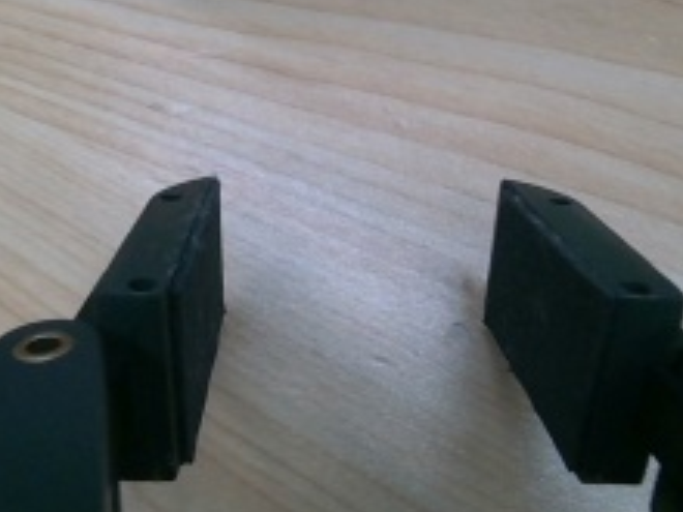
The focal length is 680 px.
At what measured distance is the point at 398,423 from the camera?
0.340 ft

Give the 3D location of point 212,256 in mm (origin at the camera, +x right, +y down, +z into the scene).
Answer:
(-17, 0, 89)

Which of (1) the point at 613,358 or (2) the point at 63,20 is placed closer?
(1) the point at 613,358

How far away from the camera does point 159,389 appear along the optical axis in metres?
0.071

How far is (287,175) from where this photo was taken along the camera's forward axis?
12.2 cm

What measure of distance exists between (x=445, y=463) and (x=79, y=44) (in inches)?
4.25

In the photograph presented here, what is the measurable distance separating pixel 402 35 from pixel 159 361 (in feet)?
0.308

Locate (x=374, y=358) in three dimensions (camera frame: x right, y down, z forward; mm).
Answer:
(5, 16, 108)

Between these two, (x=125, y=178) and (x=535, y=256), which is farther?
(x=125, y=178)

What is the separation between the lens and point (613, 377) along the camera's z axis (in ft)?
0.237

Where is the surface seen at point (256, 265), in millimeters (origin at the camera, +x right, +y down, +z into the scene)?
(-15, 1, 114)

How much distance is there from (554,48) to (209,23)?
71 millimetres

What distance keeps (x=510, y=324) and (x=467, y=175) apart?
3.2 centimetres

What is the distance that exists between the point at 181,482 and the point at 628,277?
0.220 ft

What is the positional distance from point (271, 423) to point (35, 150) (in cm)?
6.9

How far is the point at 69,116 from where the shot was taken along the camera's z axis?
0.419 ft

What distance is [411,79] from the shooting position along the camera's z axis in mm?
133

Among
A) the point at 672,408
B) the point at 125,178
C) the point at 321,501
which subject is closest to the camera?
the point at 672,408

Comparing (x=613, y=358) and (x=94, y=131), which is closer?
(x=613, y=358)

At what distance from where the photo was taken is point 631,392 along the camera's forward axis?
0.073 meters

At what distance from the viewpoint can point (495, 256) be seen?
0.096 meters

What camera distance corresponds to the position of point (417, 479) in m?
0.100

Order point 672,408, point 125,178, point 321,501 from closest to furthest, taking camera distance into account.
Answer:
point 672,408 < point 321,501 < point 125,178
